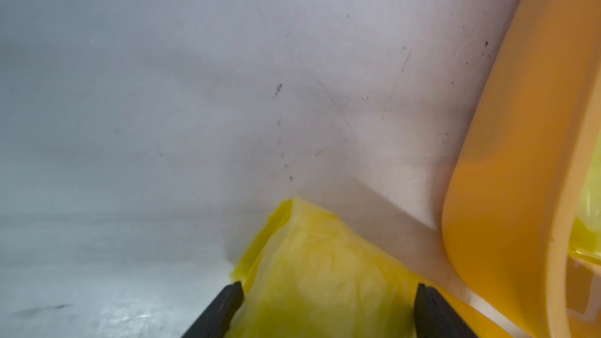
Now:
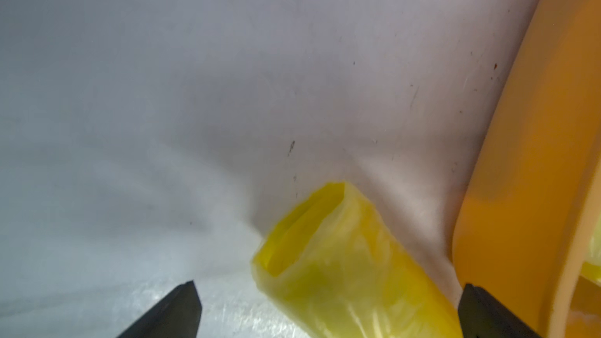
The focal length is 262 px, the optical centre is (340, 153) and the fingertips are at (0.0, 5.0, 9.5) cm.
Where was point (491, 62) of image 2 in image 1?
[482, 39]
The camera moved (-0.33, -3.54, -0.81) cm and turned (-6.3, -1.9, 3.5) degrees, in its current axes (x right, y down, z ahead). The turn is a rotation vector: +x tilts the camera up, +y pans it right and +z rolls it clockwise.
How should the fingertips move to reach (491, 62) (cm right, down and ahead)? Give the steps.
In image 1: (482, 39)
Lens distortion: small
Without the rotation = (482, 39) rotated by (6.3, 1.9, -3.5) degrees = (494, -9)
Disparity in y = -9 - 62 = -71 px
Pixels from centre = -9 - 153 = -162 px
Depth = (focal length * move down - pixels from centre * move ahead) / disparity = (262 * (-3.54) - (-162) * (-0.81)) / (-71) = (-927.48 - 131.22) / (-71) = -1058.7 / (-71) = 14.9 cm
Right of the camera ≈ 8.6 cm
Down from the camera ≈ -4.9 cm
Offset = (right, down, depth) - fingertips = (8.6, -4.9, 14.9) - (0.0, 5.0, 9.5) = (8.6, -9.9, 5.4) cm
If I closed now, would that point be between the fingertips? no
